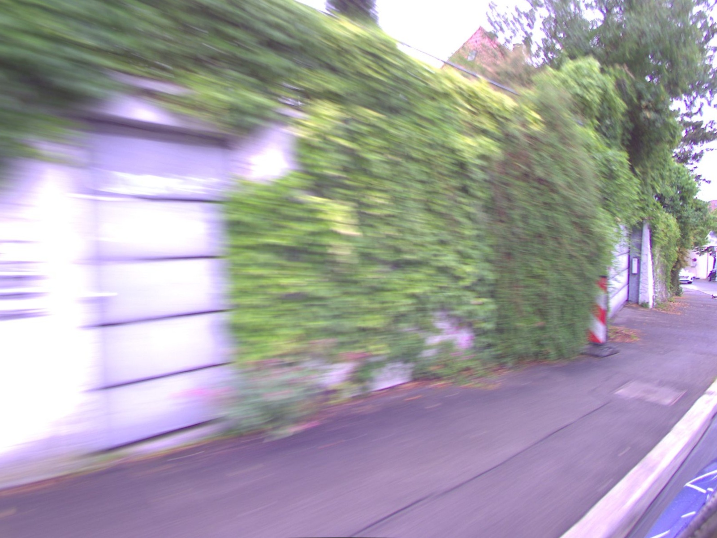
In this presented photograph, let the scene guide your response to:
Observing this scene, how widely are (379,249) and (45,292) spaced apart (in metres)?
2.80

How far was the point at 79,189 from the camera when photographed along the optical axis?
9.37 feet

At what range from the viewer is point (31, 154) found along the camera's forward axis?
2.63m

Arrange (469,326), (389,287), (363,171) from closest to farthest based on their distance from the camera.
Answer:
(363,171)
(389,287)
(469,326)

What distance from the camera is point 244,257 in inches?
139

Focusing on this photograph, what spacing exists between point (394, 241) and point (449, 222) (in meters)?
0.93

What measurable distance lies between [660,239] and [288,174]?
1415 centimetres

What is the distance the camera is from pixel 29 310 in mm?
2590

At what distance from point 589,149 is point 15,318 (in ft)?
29.1

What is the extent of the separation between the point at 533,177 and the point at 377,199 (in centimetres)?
268

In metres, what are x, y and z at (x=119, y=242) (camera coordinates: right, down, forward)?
(-1.66, -0.18, 3.04)

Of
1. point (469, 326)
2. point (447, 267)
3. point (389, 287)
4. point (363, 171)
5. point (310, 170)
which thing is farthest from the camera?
point (469, 326)

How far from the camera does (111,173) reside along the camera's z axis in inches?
117

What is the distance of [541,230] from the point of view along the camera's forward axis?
600 centimetres

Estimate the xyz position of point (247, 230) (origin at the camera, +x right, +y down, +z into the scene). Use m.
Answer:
(-0.90, -0.30, 3.59)

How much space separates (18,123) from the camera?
2588mm

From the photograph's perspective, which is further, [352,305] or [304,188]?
[352,305]

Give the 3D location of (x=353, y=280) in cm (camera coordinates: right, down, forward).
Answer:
(-5, 11, 433)

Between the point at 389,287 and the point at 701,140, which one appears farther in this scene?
the point at 701,140

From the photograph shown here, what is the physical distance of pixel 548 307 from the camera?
6099 mm

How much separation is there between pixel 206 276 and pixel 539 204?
4.42m

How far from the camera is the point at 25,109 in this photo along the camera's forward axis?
102 inches

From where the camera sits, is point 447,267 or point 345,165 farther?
point 447,267
